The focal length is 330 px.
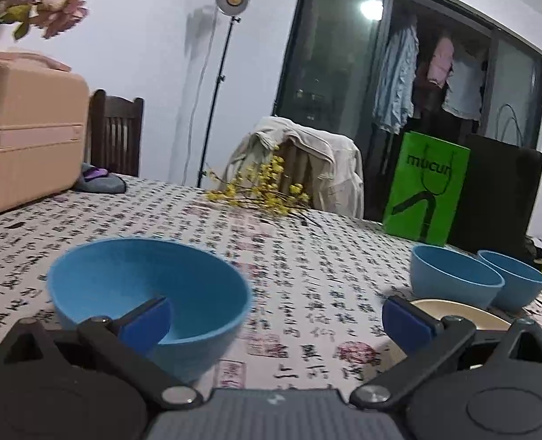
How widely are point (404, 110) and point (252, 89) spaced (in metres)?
1.54

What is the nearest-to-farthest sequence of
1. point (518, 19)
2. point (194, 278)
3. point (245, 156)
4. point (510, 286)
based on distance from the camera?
point (194, 278), point (510, 286), point (245, 156), point (518, 19)

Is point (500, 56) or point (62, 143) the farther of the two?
point (500, 56)

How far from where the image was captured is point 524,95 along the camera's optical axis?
2.25 metres

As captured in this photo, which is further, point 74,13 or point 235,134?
point 235,134

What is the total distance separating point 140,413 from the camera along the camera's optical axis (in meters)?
0.05

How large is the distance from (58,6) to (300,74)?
6.939 feet

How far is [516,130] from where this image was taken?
235.5cm

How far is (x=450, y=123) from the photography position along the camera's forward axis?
329.1 centimetres

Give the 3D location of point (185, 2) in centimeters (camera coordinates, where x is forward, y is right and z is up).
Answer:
(148.3, -47.4, 118.4)

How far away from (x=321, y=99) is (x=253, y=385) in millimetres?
2285

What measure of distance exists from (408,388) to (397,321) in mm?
62

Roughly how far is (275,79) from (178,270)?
78.05 inches

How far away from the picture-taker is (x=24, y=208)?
0.47 meters

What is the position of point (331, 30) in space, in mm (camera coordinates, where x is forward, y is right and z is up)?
(2115, 440, 1387)

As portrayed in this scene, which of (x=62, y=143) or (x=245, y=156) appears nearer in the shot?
(x=62, y=143)

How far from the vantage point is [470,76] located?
8.983 ft

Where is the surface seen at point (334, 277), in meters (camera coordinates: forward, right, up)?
(0.495, 0.096, -0.087)

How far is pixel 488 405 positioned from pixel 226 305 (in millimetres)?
235

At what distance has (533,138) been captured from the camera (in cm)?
230.1

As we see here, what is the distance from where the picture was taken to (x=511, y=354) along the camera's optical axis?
0.07 meters

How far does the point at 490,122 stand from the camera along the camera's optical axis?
2359 mm

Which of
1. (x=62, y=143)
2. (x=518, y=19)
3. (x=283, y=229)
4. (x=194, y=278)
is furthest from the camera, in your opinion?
(x=518, y=19)
